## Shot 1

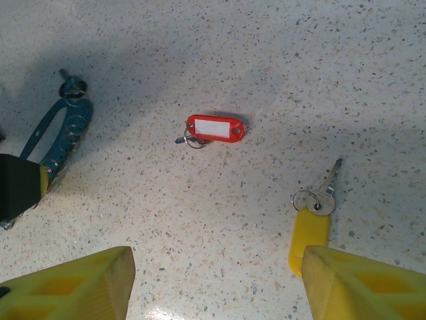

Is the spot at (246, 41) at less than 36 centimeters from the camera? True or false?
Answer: true
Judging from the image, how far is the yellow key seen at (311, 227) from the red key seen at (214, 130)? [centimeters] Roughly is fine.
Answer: about 10 centimeters
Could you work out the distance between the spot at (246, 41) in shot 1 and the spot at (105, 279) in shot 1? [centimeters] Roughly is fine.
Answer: about 23 centimeters
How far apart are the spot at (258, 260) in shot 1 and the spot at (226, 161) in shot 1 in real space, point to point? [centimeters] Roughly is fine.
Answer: about 8 centimeters
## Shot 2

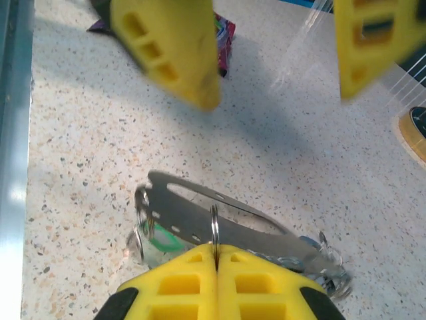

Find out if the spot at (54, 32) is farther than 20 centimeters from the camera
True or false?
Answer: true
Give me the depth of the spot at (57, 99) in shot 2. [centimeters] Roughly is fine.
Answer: about 22 centimeters
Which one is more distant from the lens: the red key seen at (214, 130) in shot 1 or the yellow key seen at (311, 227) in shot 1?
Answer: the red key
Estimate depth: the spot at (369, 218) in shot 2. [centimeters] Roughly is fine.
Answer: about 25 centimeters
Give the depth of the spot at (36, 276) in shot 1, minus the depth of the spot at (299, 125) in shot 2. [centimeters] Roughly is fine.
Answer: -24 centimeters
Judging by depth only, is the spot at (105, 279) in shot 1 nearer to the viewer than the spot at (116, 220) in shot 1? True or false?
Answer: true
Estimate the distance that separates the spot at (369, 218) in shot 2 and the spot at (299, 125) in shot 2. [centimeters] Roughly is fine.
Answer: about 13 centimeters
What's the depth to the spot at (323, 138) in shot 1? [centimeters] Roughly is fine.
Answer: about 19 centimeters
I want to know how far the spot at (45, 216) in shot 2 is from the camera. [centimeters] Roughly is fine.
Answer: about 16 centimeters
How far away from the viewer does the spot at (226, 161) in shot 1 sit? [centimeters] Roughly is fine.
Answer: about 22 centimeters
